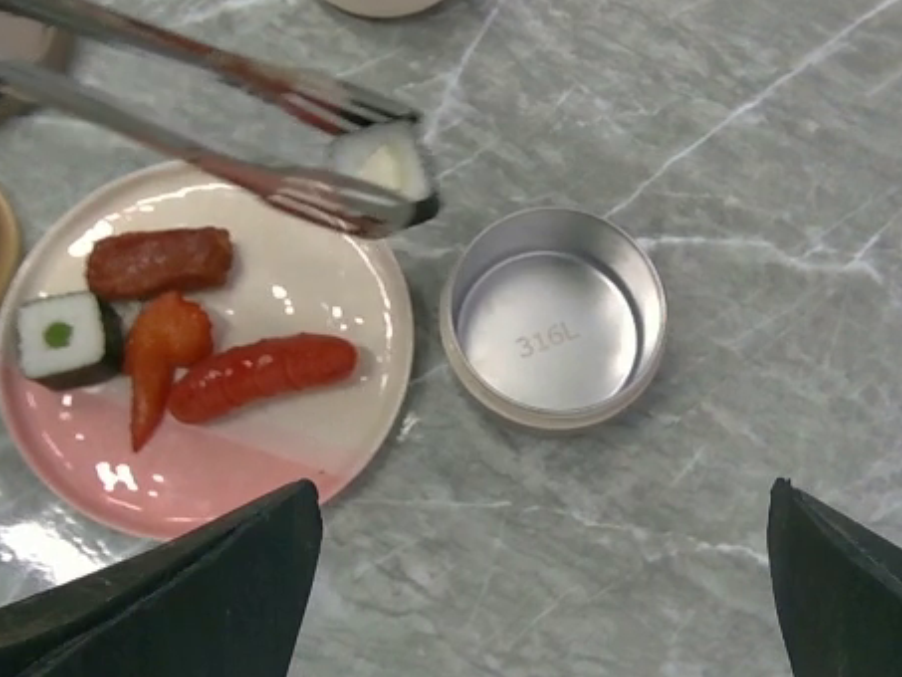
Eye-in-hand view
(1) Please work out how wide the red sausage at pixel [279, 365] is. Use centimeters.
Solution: around 2.7 cm
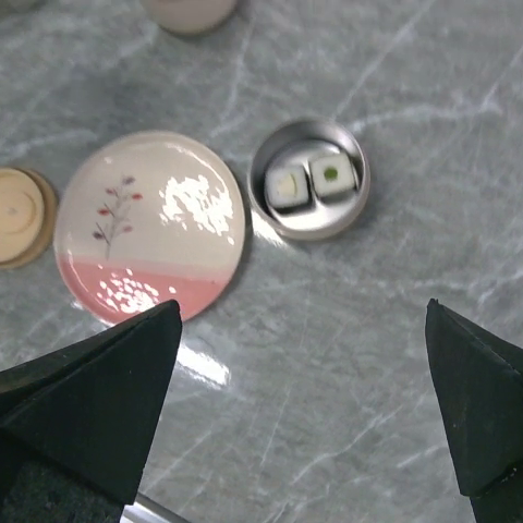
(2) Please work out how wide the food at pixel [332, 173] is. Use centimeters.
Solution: around 4.0 cm
